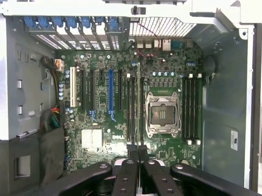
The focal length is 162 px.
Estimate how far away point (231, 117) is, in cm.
26.0
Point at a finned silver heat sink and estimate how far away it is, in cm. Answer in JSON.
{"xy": [91, 139], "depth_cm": 35.6}
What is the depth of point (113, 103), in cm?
36.1
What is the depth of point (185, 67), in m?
0.366
